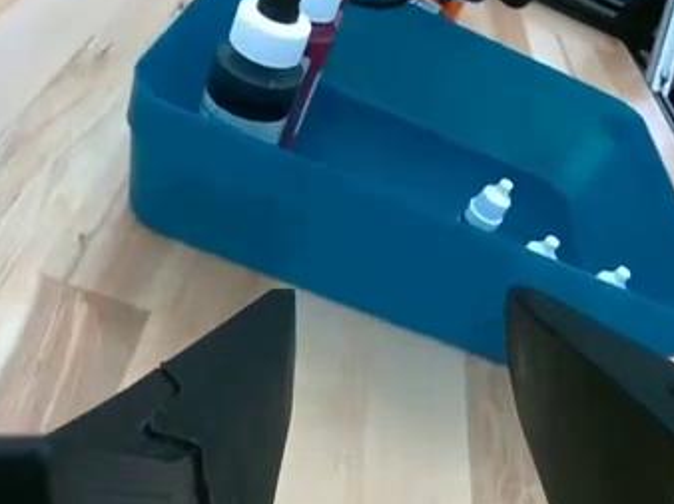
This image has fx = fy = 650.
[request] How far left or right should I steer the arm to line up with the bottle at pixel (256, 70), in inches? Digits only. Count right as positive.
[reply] -1.7
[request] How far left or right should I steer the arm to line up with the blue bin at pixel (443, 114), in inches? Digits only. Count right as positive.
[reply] +2.0
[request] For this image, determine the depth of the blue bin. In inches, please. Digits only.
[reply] 16.2
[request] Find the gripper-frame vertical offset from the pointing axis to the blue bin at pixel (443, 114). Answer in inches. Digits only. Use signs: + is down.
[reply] +1.2
